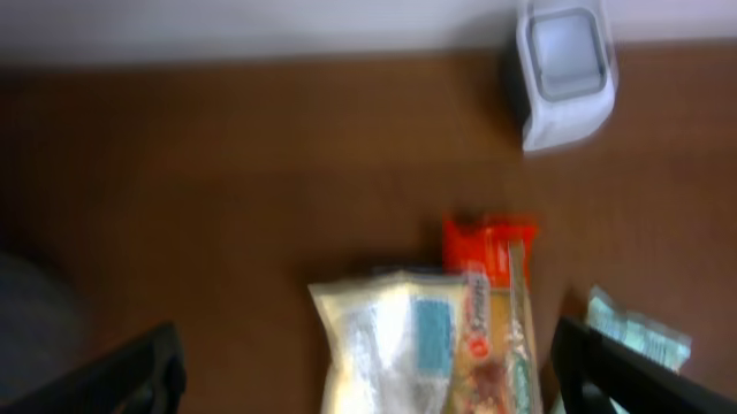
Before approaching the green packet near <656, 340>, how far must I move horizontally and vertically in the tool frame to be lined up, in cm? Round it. right by 25 cm; down by 18 cm
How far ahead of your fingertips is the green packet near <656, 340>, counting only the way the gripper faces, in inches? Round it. 7 in
